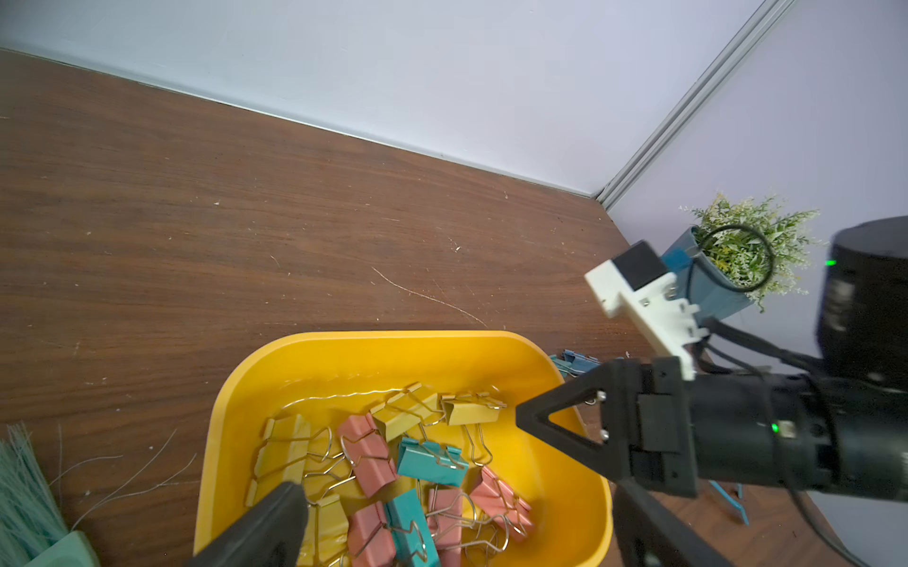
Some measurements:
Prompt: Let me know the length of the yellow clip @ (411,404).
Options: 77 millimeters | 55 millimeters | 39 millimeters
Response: 55 millimeters

